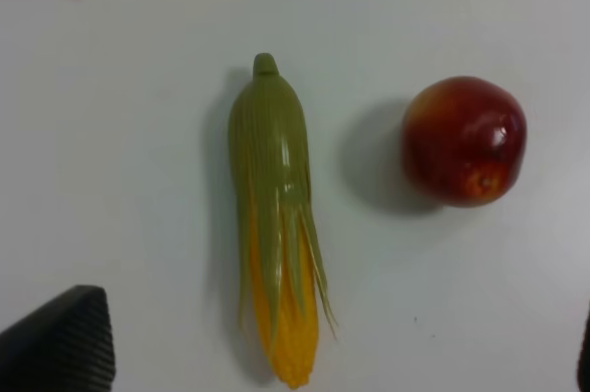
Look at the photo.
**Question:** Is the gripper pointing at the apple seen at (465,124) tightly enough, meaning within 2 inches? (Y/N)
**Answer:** N.

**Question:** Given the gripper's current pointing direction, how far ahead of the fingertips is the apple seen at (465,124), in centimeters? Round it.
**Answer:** 22 centimeters.

